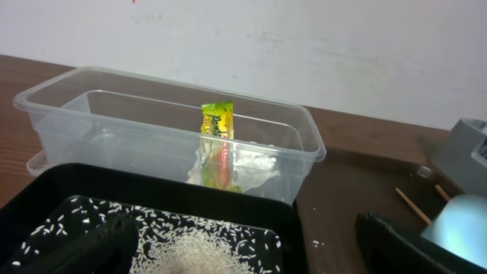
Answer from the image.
[INFO] the black tray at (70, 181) lateral side vs the fingertips: left
[INFO] tool tip to the black tray along axis: 14 cm
